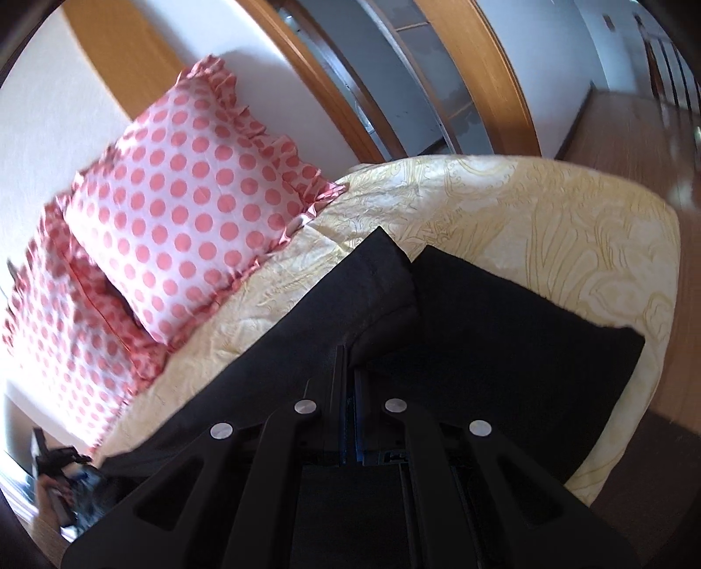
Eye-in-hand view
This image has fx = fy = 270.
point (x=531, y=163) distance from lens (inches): 7.4
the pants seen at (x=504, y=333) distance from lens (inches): 4.9
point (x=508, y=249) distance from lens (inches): 6.4
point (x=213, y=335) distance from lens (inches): 13.2
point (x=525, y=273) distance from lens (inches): 5.7
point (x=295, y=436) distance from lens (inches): 2.6
